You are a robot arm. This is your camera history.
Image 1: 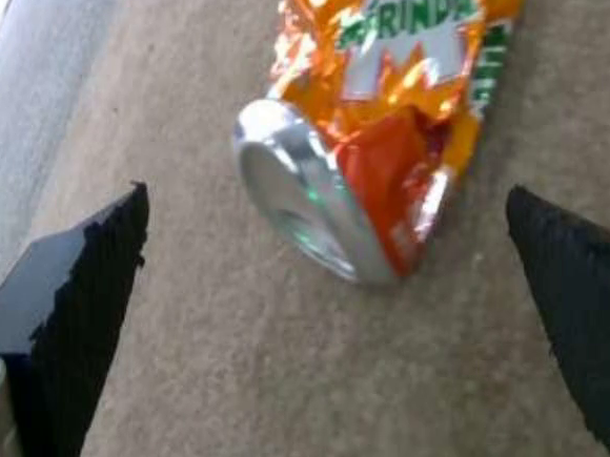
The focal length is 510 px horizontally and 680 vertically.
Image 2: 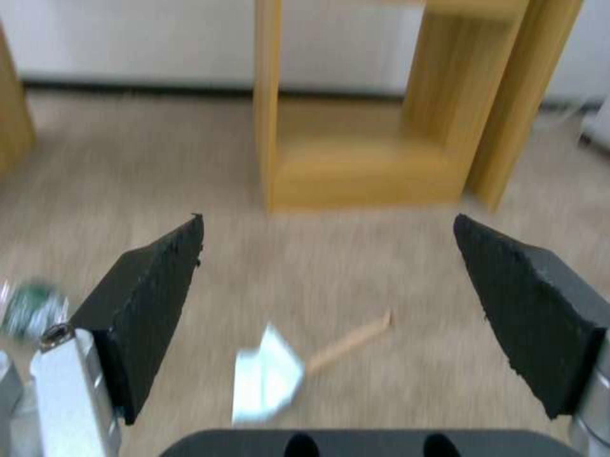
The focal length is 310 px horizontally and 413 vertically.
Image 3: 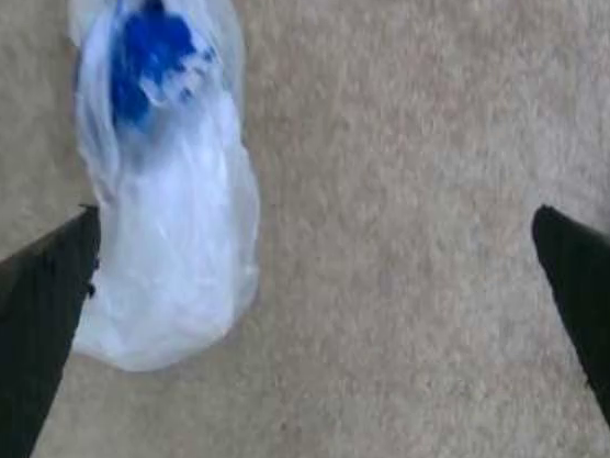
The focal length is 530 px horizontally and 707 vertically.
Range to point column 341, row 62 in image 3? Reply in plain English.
Looking through the camera, point column 341, row 62 in image 3 is about 0.285 meters away.
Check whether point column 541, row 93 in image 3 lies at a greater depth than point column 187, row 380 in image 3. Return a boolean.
true
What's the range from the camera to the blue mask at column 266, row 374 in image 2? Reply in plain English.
The camera sees the blue mask at column 266, row 374 in image 2 at a depth of 0.487 meters.
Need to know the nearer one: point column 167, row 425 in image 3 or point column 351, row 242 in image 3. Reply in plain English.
Looking at point column 167, row 425 in image 3 and point column 351, row 242 in image 3, the camera sits closer to point column 167, row 425 in image 3.
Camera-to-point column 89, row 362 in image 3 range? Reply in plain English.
From where the picture was taken, point column 89, row 362 in image 3 is about 0.218 meters away.
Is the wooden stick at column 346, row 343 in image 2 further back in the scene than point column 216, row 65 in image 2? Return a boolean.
false
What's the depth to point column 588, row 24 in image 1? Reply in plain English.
The camera sees point column 588, row 24 in image 1 at a depth of 0.146 meters.
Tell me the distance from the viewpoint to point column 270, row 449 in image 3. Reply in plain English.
Looking through the camera, point column 270, row 449 in image 3 is about 0.239 meters away.
